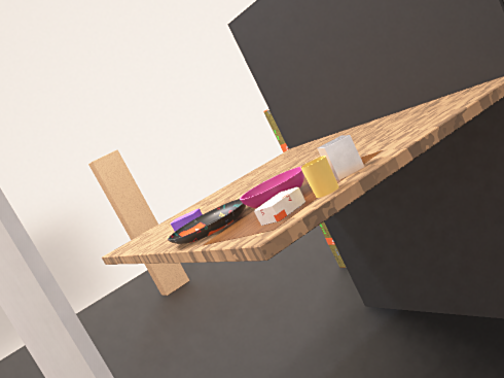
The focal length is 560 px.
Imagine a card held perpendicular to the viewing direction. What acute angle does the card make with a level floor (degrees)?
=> 83
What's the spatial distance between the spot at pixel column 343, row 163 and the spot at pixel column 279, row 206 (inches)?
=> 7.1
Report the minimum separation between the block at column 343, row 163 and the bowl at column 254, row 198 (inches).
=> 1.8
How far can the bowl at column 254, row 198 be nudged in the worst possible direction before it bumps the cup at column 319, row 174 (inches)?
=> 2.9
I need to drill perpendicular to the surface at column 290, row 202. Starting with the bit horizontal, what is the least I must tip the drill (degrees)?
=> 0
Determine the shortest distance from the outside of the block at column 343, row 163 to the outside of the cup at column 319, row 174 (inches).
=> 1.6
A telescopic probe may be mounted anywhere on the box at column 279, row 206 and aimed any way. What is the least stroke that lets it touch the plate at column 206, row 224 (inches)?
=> 6.2
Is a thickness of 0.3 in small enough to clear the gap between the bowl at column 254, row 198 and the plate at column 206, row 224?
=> yes
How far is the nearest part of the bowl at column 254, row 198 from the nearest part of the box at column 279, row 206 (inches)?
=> 1.1
